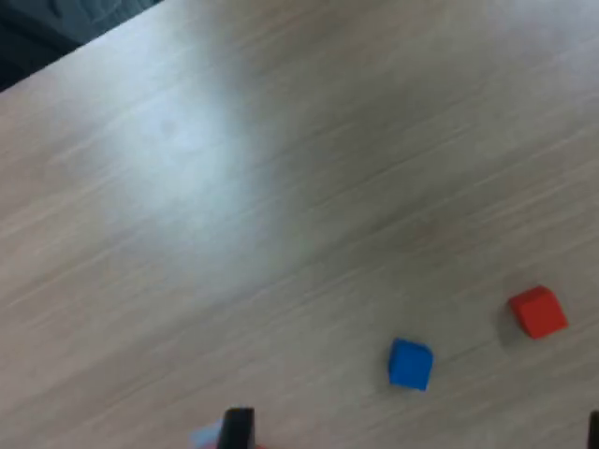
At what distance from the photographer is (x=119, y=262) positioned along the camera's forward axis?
0.432 meters

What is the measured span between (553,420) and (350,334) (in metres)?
0.158

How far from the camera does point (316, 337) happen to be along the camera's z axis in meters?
0.426

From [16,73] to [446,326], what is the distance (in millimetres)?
742

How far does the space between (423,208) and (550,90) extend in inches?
4.71

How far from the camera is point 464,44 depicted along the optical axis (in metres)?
0.407

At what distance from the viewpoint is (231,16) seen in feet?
1.362

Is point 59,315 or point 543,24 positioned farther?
point 59,315

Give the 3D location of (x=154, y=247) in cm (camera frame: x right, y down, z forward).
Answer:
(-10.8, 1.6, 43.0)

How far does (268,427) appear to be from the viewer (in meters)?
0.432

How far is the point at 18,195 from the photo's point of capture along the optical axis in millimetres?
433

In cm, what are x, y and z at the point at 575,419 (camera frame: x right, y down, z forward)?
(19.9, 14.0, 41.7)

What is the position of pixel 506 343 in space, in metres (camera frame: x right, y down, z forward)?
(0.150, 0.085, 0.417)

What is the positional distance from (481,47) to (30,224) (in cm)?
35.4

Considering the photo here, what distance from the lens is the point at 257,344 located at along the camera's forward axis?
0.429m

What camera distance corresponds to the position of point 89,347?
0.438m

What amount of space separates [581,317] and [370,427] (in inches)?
6.76

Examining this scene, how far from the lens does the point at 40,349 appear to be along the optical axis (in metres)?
0.440

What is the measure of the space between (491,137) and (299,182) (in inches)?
5.55
